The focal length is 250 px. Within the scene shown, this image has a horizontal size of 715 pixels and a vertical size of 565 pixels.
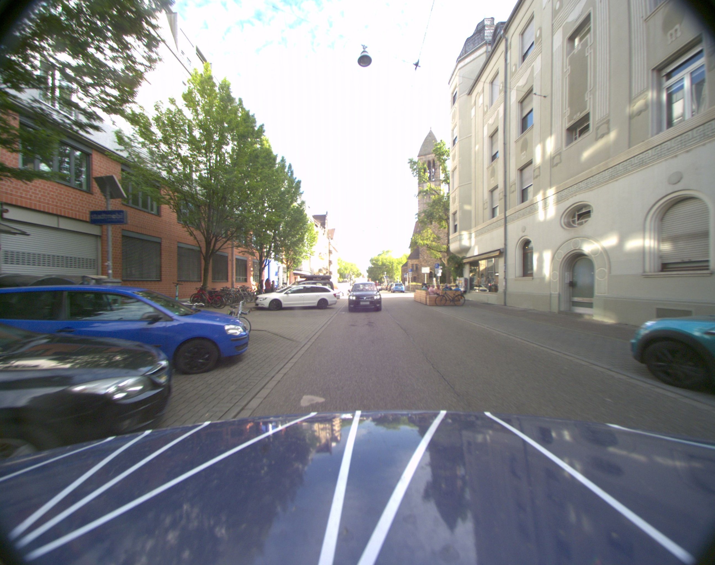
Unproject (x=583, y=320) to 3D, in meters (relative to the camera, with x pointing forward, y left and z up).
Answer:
(9.28, -8.29, -1.29)

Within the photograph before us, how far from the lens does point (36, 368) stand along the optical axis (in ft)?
7.23

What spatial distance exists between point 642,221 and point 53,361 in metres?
12.6

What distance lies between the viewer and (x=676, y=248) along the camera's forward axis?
22.3 ft

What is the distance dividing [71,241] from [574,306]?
20677 millimetres

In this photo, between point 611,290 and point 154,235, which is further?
point 154,235

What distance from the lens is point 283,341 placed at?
719 cm

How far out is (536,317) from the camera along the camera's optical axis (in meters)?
10.8

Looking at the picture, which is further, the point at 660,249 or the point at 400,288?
the point at 400,288

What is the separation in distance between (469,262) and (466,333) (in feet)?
43.2

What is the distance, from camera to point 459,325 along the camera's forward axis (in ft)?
30.5

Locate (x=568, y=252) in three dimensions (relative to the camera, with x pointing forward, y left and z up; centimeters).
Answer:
(1005, -838, 132)

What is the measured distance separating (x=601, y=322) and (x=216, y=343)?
37.9ft

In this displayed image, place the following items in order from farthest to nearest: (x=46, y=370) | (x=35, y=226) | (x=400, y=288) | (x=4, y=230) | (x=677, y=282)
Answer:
1. (x=400, y=288)
2. (x=35, y=226)
3. (x=4, y=230)
4. (x=677, y=282)
5. (x=46, y=370)

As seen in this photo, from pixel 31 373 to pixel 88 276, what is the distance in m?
12.5

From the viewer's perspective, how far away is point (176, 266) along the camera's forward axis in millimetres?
15808

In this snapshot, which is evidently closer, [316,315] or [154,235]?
[316,315]

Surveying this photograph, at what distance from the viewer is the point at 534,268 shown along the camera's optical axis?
12016mm

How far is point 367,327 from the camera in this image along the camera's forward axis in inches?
373

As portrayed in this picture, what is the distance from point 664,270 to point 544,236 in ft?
15.3

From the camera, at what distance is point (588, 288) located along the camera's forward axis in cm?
954

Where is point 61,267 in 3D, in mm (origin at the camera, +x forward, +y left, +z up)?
(9930, 11762, 710)

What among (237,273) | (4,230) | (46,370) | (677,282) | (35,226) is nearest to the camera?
(46,370)
